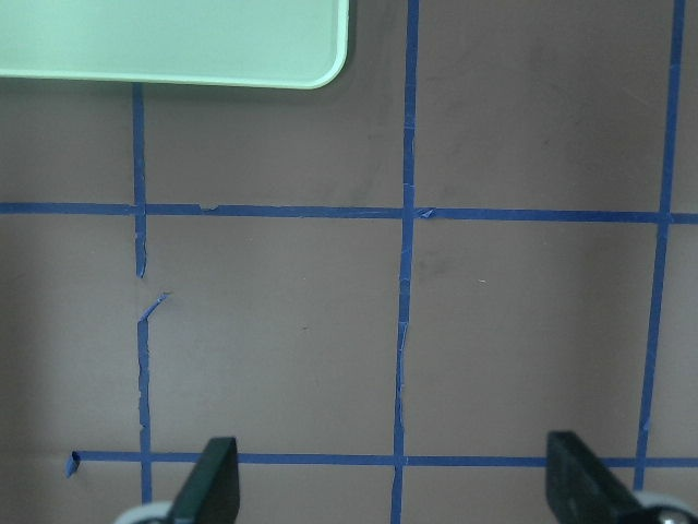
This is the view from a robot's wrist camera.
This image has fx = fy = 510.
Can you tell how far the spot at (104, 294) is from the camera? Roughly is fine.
47 centimeters from the camera.
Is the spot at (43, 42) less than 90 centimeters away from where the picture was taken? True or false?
true
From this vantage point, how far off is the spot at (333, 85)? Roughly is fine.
Estimated at 45 centimeters.
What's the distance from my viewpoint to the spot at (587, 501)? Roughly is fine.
Looks like 12 centimeters.
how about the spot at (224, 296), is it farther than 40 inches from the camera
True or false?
false
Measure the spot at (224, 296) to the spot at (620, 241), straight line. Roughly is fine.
Close to 37 centimeters.
